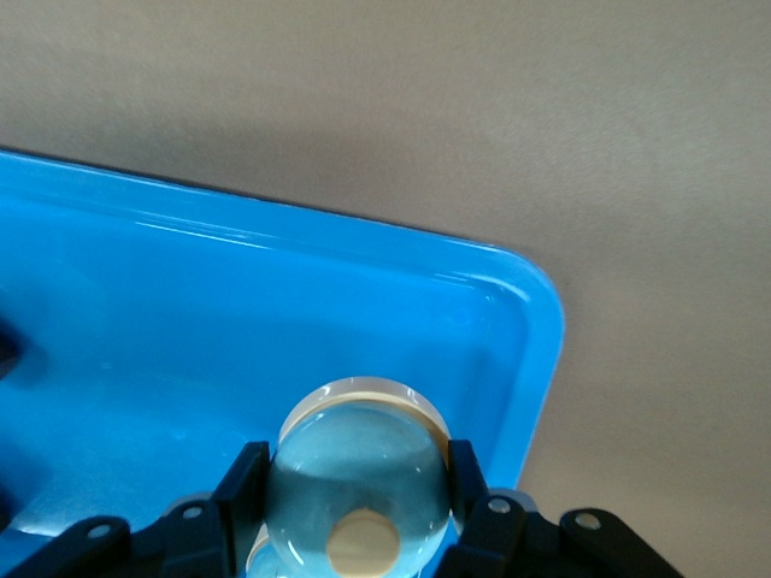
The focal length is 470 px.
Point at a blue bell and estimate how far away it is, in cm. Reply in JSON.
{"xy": [358, 483], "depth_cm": 12.4}
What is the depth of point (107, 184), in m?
0.177
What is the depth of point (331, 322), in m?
0.222
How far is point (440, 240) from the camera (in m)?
0.180
